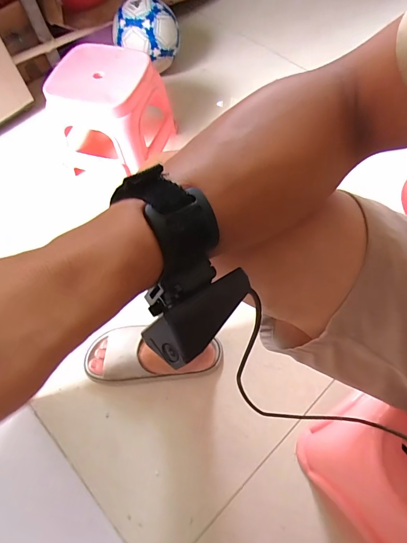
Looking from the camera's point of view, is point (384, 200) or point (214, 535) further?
point (384, 200)

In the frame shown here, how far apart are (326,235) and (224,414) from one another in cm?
49.4

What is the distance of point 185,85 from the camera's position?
1.030m

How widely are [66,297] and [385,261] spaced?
0.269m

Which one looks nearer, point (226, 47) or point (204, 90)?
point (204, 90)

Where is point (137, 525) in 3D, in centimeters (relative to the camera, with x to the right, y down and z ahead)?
(-11.3, 43.3, 59.6)

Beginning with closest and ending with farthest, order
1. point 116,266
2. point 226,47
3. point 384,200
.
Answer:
point 116,266
point 384,200
point 226,47

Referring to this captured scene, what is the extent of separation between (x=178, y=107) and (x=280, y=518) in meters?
1.064

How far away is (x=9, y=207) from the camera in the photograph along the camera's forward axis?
1.022m

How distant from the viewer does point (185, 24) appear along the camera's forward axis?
112.5cm

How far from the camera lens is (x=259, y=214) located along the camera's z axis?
8.39 inches

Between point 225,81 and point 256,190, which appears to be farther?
point 225,81

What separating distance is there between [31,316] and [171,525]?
62.3cm

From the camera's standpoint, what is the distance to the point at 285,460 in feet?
2.086

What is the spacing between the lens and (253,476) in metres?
0.625

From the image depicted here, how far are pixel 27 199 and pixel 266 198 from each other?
964mm

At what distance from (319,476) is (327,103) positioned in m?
0.593

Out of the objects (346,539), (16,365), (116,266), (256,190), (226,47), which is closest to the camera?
(16,365)

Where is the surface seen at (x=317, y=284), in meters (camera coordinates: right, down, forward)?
(0.096, 0.011, 0.293)

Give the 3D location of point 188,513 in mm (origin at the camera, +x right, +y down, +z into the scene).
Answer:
(-26, 421, 606)

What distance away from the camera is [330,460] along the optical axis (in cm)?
56.1

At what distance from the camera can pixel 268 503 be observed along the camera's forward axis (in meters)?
0.607

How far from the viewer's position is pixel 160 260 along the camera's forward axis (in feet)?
0.562
